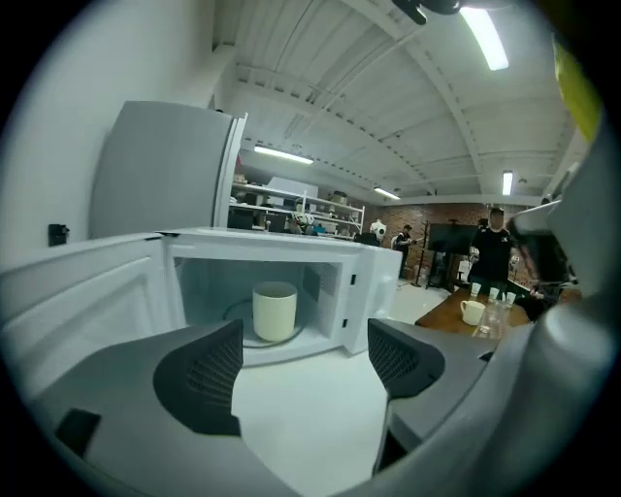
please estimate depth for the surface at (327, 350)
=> Somewhere near 1.0 ft.
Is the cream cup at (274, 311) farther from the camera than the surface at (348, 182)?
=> no
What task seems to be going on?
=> The robot seems to be putting a cup into a microwave or taking it out.
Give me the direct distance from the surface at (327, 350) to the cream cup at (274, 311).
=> Around 0.6 ft, point to point.
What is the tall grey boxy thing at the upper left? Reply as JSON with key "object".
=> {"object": "refrigerator"}
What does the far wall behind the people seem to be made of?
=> Reddish-brown brick
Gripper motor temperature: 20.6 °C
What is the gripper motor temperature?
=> 20.6 °C
